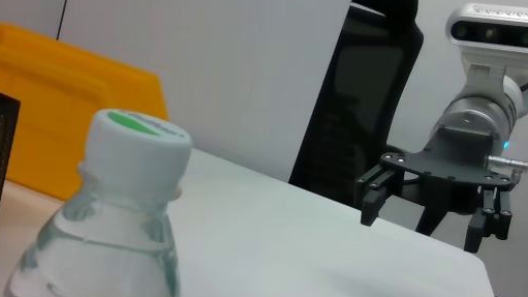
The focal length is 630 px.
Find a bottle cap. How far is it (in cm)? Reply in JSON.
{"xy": [137, 153], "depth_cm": 18.3}
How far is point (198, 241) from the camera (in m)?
0.585
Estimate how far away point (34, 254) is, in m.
0.201
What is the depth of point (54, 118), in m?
0.558
